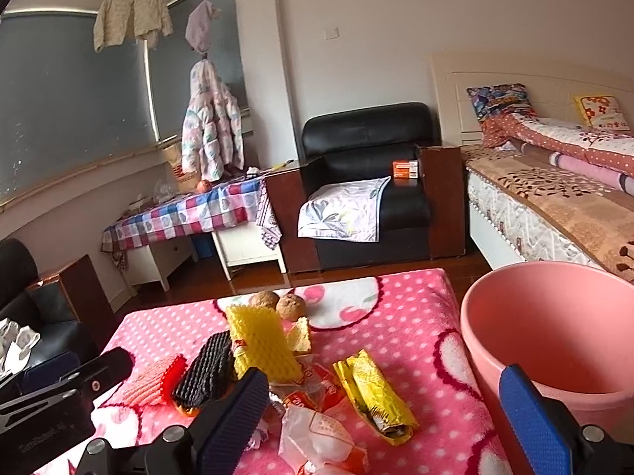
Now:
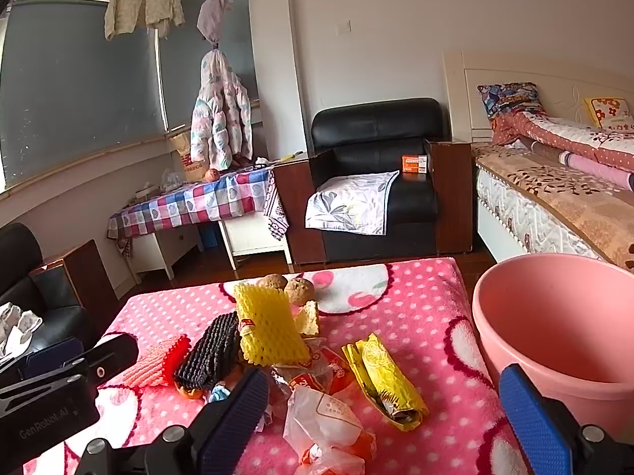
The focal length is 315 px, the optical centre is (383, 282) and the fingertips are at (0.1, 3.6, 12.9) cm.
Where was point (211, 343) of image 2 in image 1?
[206, 362]
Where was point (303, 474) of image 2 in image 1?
out of view
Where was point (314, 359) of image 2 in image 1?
[306, 376]
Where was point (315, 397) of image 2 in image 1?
[308, 415]
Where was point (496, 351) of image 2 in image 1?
[484, 364]
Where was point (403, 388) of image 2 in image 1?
[392, 404]
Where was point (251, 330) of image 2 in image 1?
[243, 351]
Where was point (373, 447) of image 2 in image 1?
[365, 462]
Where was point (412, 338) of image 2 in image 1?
[403, 352]
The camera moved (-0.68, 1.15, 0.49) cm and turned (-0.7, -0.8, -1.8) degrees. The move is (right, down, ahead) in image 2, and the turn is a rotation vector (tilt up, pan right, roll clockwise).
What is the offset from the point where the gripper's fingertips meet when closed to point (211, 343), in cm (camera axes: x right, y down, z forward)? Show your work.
Same point in image 1: (206, 362)
Lens distortion: too large to triangulate
Depth by eye ~ 26.6 cm
Right of the camera ~ -16.6 cm
Down from the camera ~ 5.9 cm
From the fingertips = (right, down, depth) - fingertips = (-16.6, 5.9, 26.6) - (0.1, 3.6, 12.9) = (-16.7, 2.3, 13.7) cm
Between the fingers? no
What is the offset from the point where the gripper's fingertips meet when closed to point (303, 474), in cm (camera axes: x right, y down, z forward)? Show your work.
Same point in image 1: out of view, so can't triangulate
Depth by eye ~ 15.4 cm
Right of the camera ~ -4.7 cm
Down from the camera ~ 11.2 cm
From the fingertips = (right, down, depth) - fingertips = (-4.7, 11.2, 15.4) - (0.1, 3.6, 12.9) = (-4.8, 7.6, 2.5) cm
Between the fingers? no
